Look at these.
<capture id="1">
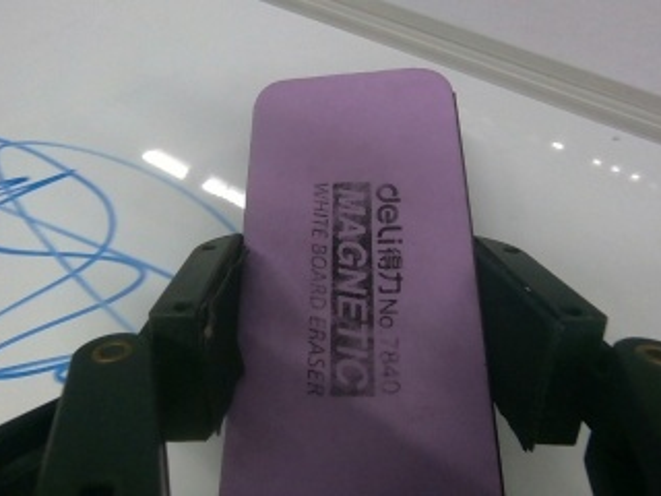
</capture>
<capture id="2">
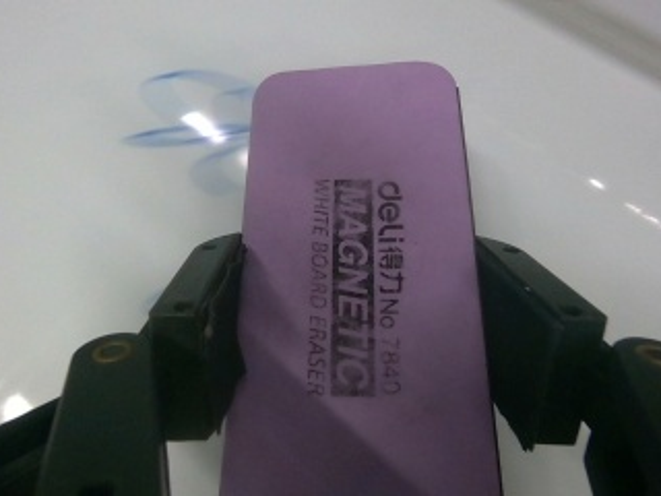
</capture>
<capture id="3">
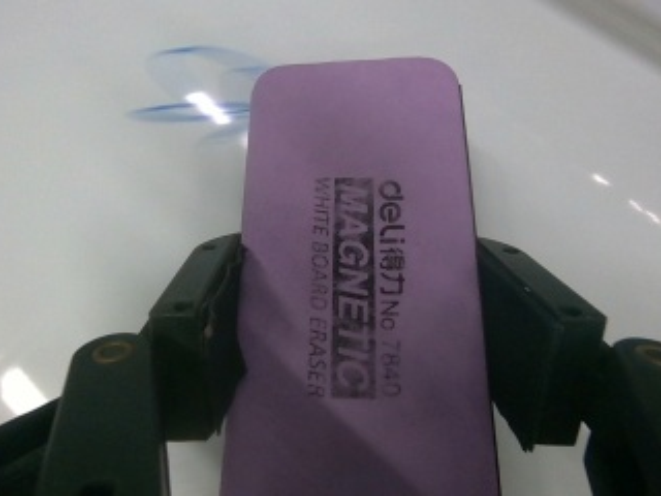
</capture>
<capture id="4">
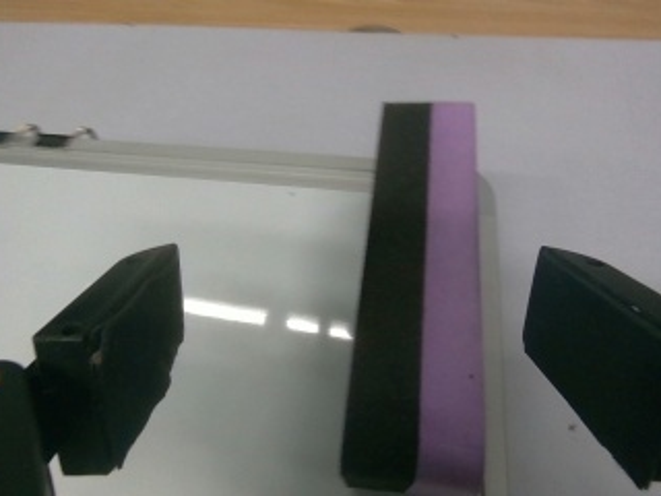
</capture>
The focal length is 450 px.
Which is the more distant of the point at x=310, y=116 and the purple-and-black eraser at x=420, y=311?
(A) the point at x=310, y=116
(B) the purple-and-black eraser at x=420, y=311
(A)

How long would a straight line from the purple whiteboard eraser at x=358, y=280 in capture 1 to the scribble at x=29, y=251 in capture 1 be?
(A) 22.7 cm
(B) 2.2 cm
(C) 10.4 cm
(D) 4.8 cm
(C)

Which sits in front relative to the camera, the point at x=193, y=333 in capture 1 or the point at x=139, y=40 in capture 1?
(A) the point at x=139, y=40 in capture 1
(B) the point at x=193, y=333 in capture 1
(B)

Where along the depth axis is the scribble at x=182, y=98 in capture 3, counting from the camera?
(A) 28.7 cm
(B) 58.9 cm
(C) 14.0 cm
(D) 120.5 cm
(C)

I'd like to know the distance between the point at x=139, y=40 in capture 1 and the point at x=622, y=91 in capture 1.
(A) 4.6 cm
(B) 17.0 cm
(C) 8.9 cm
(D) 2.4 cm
(B)

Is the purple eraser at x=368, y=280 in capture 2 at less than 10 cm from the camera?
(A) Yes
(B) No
(A)

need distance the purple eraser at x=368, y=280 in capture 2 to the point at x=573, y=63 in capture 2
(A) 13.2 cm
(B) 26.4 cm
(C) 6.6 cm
(A)

